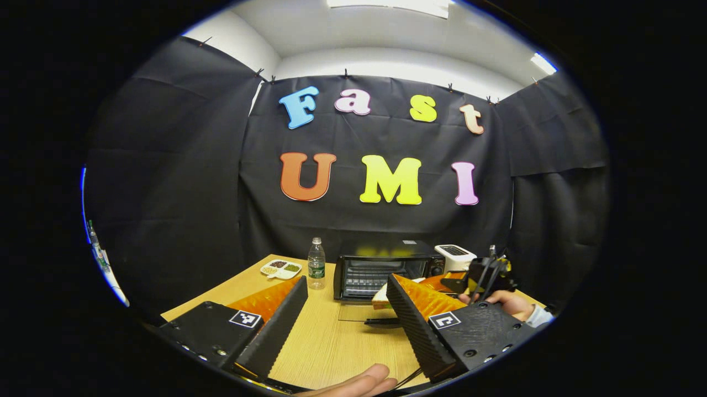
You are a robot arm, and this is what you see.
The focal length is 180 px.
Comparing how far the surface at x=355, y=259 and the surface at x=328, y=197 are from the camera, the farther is the surface at x=328, y=197.
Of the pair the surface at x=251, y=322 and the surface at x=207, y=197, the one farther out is the surface at x=207, y=197.
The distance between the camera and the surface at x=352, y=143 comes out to 94 cm.
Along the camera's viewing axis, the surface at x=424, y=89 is 94 cm out.
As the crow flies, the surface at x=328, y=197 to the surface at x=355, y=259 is 53 cm.
